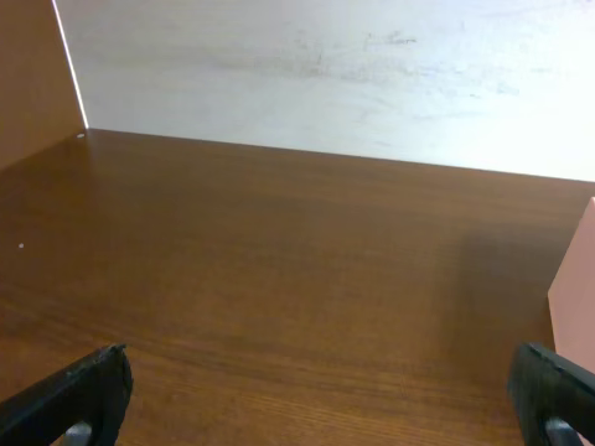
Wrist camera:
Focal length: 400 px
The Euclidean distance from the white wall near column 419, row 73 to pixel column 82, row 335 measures 49.2 centimetres.
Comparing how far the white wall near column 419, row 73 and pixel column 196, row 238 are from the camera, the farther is the white wall near column 419, row 73.
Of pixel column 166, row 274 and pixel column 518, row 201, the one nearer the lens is pixel column 166, row 274.
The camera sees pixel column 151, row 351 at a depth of 31.3 centimetres.
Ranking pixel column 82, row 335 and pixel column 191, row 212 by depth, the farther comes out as pixel column 191, row 212.
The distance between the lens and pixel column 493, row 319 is 33.1 centimetres.
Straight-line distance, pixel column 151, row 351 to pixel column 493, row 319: 27.9 centimetres.
